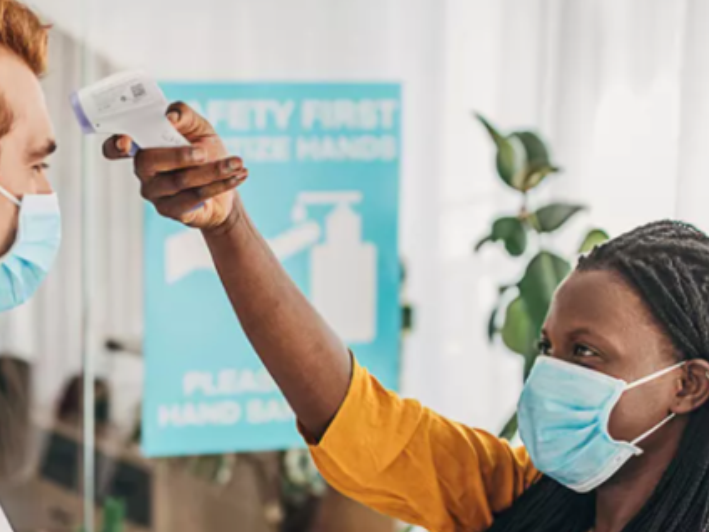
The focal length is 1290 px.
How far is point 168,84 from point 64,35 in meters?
0.26

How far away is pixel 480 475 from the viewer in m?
1.64

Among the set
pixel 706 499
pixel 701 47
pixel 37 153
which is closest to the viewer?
pixel 37 153

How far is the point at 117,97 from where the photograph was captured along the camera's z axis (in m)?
1.25

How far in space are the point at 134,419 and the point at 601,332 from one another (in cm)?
172

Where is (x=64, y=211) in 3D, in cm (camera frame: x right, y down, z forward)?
(-66, -12, 294)

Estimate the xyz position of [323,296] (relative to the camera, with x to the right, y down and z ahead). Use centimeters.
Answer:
(-7, 7, 304)

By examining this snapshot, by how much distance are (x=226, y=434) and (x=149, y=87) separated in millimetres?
1807

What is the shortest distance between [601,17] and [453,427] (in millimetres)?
1690

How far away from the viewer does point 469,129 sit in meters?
3.28

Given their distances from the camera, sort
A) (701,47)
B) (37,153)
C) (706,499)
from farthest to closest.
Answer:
(701,47) > (706,499) > (37,153)

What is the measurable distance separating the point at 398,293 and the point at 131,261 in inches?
25.3

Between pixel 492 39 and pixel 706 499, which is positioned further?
pixel 492 39

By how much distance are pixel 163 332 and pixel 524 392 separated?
1515 mm

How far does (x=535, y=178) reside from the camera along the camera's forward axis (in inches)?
106

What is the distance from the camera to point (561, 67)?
3164mm

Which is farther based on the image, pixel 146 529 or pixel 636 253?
pixel 146 529

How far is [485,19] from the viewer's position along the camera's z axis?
3.29m

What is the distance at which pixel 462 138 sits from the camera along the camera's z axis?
3277mm

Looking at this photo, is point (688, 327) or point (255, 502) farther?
point (255, 502)

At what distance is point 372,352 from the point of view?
310cm

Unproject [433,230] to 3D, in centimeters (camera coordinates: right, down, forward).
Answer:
(20, -9, 328)

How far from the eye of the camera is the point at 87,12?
9.70ft
